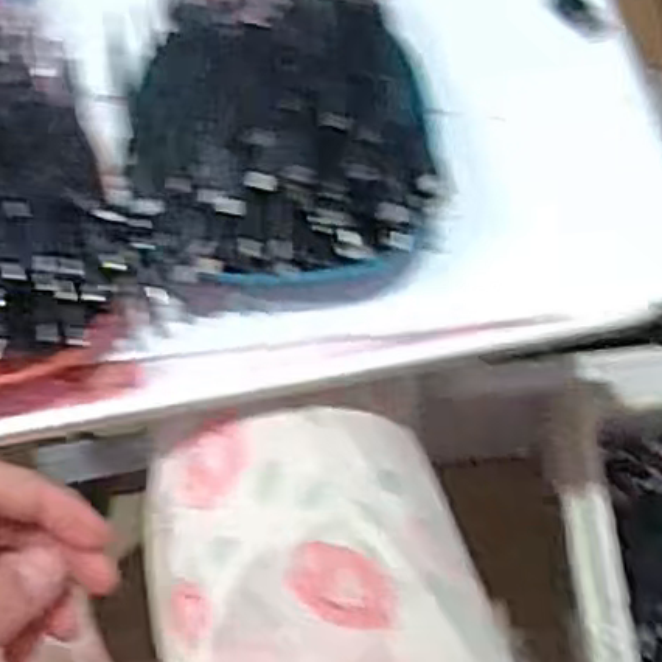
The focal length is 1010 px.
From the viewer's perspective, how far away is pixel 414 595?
1.491ft

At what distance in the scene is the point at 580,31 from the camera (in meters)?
0.52

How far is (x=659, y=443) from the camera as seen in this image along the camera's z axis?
702mm

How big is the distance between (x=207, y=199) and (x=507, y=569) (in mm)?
594

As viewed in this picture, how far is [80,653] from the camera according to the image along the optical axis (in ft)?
1.70

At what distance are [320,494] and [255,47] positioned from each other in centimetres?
20.1

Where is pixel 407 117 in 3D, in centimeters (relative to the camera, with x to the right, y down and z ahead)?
(3.3, -9.4, 44.1)

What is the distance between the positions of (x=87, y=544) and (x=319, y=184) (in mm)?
168

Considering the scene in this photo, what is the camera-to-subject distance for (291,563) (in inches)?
17.67

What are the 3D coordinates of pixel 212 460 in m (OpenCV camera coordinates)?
(-0.055, 0.059, 0.464)

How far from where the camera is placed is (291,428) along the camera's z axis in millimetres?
451

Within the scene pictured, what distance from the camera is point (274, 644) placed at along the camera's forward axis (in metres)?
0.45

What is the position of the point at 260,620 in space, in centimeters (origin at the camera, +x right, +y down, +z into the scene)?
(-3.2, 12.6, 45.0)

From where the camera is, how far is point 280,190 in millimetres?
408

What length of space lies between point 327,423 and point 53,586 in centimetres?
16.8

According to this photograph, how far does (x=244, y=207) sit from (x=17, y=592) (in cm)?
17.5

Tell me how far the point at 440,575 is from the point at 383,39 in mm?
243

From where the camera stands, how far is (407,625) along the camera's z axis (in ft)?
1.48
